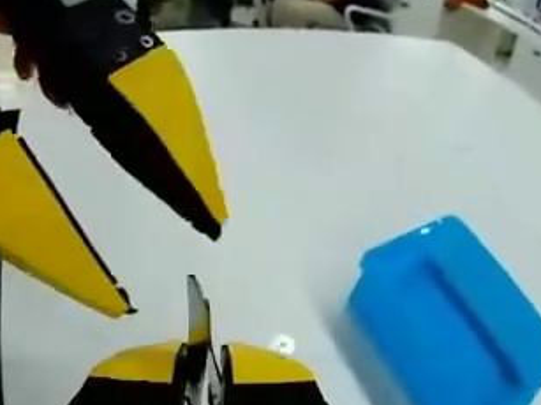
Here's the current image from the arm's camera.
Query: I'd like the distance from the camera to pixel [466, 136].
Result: ~54.0 cm.
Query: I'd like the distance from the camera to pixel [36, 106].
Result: ~40.6 cm.
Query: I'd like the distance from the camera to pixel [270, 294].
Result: ~28.0 cm.
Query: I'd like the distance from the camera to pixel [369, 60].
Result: ~70.8 cm.
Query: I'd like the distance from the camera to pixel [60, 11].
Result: ~7.2 cm.
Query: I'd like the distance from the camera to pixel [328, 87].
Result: ~57.1 cm.
